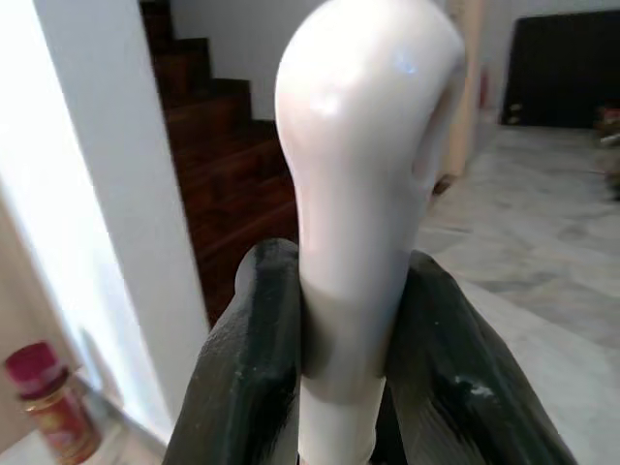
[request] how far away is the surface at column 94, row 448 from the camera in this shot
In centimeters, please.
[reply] roughly 97.9 centimeters
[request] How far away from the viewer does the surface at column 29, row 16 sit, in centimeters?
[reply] roughly 49.8 centimeters
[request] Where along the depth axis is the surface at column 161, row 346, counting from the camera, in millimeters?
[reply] roughly 780 millimeters
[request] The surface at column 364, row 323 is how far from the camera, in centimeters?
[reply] roughly 7.2 centimeters
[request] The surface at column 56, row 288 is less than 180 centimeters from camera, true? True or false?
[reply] true
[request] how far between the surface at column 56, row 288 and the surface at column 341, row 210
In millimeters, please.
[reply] roughly 1070 millimeters
